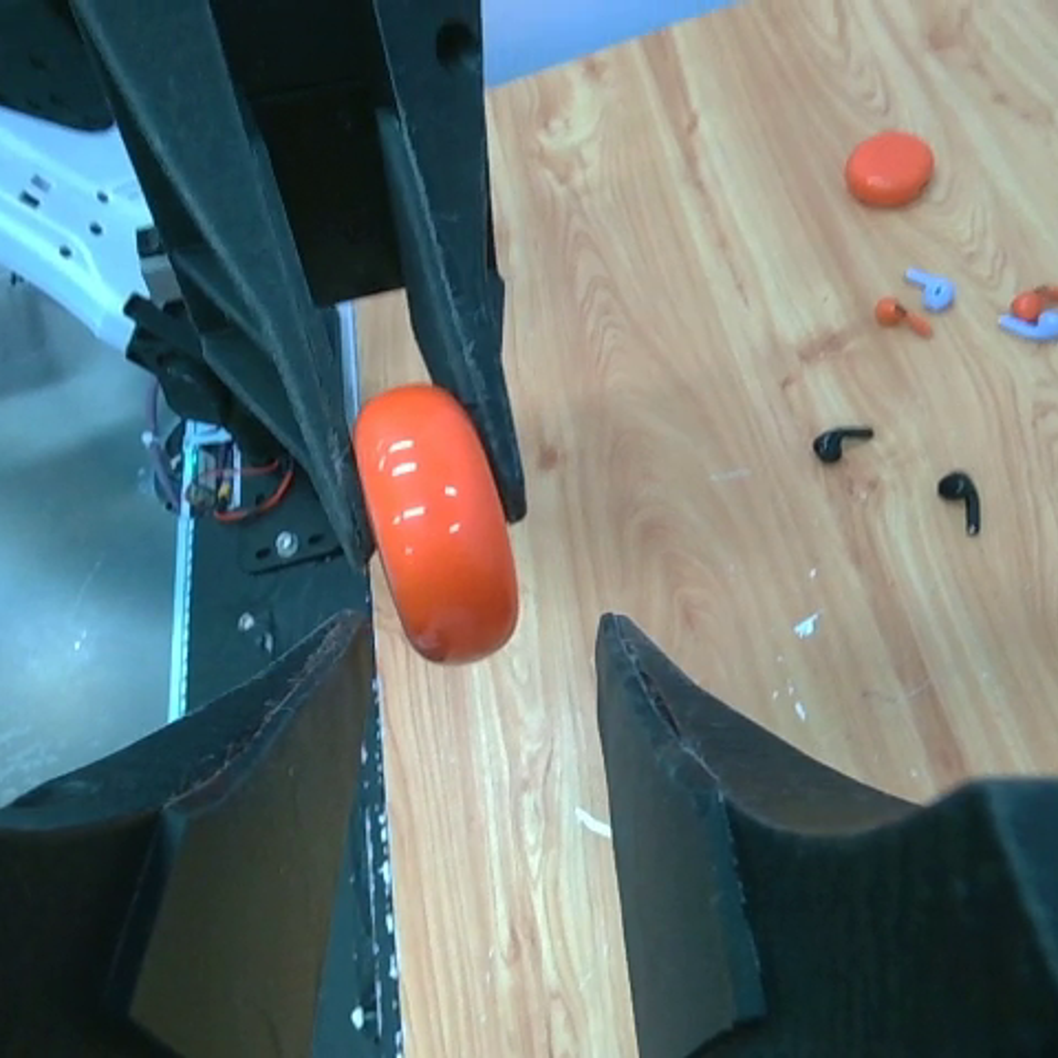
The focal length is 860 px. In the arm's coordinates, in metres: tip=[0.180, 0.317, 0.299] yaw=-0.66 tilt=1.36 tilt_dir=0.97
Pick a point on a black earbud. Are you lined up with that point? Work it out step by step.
Black earbud: at (957, 486)
Spot straight below the gripper: (481, 636)
Offset right in the picture ≈ 0.162 m
Offset up in the picture ≈ 0.163 m
Picture right, in the arm's axes = (cos(yaw), sin(yaw)) = (cos(-0.66), sin(-0.66)) = (0.790, -0.613)
Picture up, in the arm's axes = (-sin(yaw), cos(yaw)) = (0.613, 0.790)
Move = offset right × picture right + offset up × picture up = 0.162 × (0.790, -0.613) + 0.163 × (0.613, 0.790) = (0.228, 0.029) m
Target = tip + move = (0.180, 0.317) + (0.228, 0.029) = (0.408, 0.346) m
Length of the move = √(0.228² + 0.029²) = 0.230 m
Lined up (within 0.02 m)? 0.230 ≥ 0.02, so no
